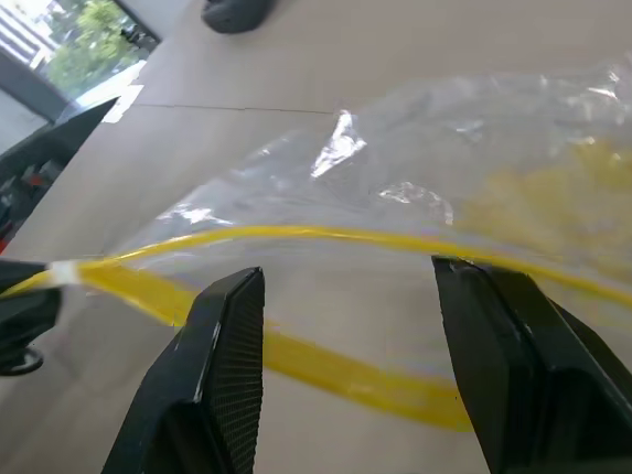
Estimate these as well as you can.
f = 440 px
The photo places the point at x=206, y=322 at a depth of 7.2 centimeters.
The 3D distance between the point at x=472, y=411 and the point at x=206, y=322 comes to 4.8 centimeters.
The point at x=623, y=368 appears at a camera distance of 6.3 centimeters.
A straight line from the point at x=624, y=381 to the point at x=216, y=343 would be 5.9 centimeters long.
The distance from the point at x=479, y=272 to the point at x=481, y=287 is 0.4 centimeters.
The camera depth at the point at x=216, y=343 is 6.7 centimeters.
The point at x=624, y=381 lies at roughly 6.1 centimeters from the camera.
